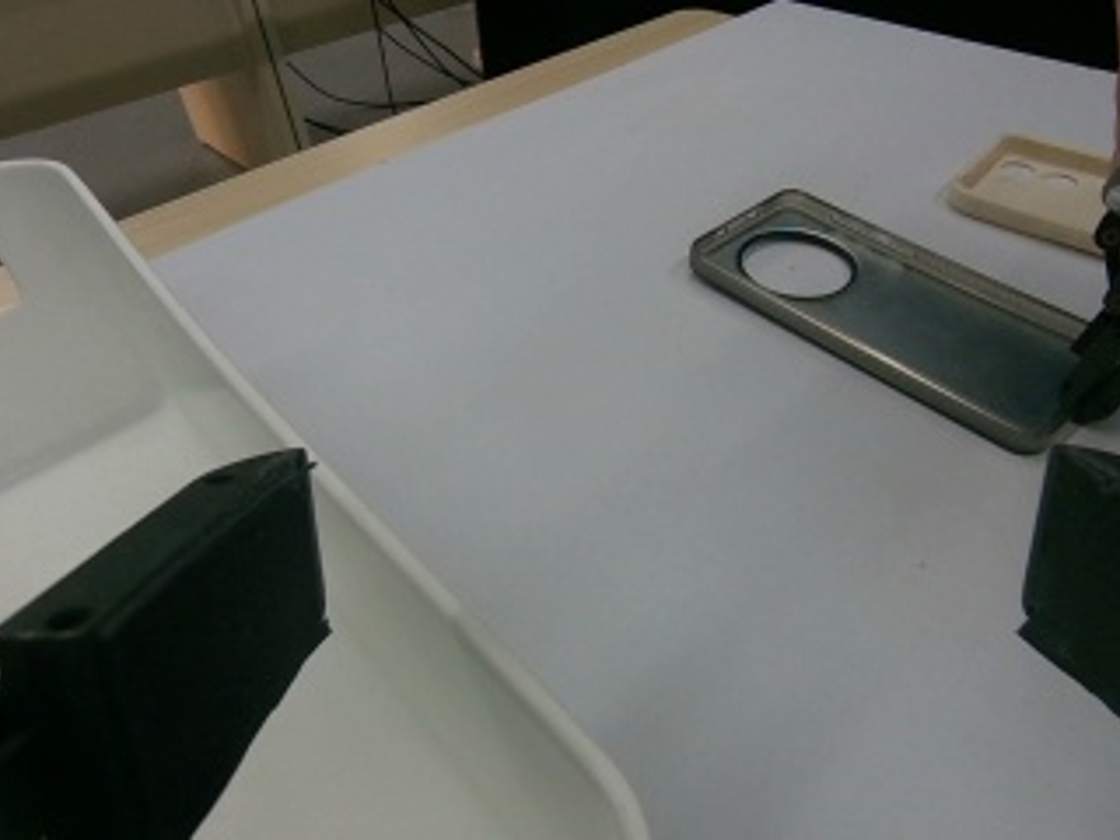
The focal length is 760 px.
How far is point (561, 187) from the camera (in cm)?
41.0
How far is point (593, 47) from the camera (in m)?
0.624
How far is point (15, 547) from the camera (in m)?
0.240
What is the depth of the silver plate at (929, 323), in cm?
33.3
